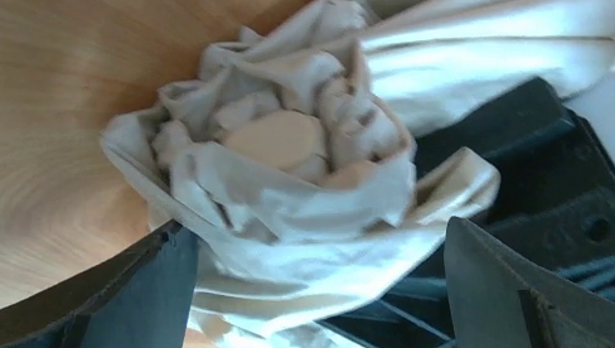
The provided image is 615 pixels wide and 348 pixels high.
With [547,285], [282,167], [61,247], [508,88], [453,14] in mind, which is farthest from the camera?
[508,88]

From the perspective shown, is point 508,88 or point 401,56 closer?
point 401,56

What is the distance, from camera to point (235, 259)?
14.1 cm

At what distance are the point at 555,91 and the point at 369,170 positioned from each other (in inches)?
4.07

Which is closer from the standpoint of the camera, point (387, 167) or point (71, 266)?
point (387, 167)

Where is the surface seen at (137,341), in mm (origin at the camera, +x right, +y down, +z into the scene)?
(-31, 31, 102)

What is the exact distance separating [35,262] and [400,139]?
0.333 ft

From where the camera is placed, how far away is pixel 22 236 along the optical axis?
0.139m

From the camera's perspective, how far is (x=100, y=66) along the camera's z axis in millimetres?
129

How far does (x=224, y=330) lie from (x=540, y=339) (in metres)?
0.102

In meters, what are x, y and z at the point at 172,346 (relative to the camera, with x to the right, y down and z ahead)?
(-0.031, 0.039, 0.126)

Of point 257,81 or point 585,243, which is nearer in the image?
point 257,81

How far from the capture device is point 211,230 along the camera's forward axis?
135mm

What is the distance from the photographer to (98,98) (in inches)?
5.25

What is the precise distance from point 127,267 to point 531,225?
129 mm

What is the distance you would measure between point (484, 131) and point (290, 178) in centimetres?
9.9

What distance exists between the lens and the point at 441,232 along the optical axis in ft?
0.551

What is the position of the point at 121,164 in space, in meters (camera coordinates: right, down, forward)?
(-0.044, -0.002, 0.132)

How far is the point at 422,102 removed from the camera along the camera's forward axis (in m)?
0.189

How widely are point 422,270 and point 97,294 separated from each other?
0.116m

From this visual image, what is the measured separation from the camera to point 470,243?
4.86 inches

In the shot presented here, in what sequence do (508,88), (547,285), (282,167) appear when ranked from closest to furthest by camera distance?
(547,285)
(282,167)
(508,88)

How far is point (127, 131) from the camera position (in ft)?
0.444
